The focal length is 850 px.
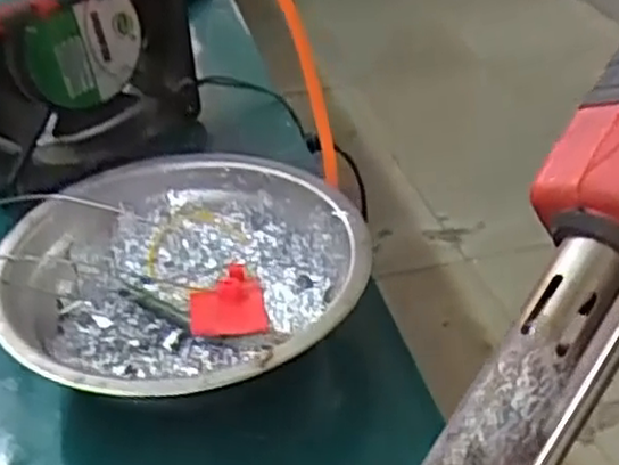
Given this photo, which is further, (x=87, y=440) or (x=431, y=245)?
(x=431, y=245)

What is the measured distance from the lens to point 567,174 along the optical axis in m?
0.151

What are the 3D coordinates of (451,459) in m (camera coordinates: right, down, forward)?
(0.023, 0.036, 0.136)

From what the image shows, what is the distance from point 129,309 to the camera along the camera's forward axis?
12.48 inches

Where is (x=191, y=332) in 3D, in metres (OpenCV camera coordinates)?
(-0.042, 0.036, 0.305)

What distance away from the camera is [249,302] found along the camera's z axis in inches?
12.24

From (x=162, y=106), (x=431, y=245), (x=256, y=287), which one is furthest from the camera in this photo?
(x=431, y=245)

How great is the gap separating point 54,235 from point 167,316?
5.7cm

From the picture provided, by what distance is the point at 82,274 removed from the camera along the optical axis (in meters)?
0.332

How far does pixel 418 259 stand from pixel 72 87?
122.7cm

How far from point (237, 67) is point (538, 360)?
1.339ft

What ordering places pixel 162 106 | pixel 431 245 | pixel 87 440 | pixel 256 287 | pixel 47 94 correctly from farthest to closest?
pixel 431 245 → pixel 162 106 → pixel 47 94 → pixel 256 287 → pixel 87 440

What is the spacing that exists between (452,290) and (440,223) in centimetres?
21.6

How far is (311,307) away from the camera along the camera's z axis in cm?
31.0

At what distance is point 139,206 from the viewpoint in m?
0.347

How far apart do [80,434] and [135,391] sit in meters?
0.050

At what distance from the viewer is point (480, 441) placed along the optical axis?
0.136 m

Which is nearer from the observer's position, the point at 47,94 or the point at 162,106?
the point at 47,94

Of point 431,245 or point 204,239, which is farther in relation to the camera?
point 431,245

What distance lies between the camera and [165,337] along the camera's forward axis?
1.001ft

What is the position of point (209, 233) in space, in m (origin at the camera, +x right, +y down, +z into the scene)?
(-0.041, 0.000, 0.350)

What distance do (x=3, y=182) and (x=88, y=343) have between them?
0.130 meters

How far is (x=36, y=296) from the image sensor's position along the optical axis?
29.9 cm
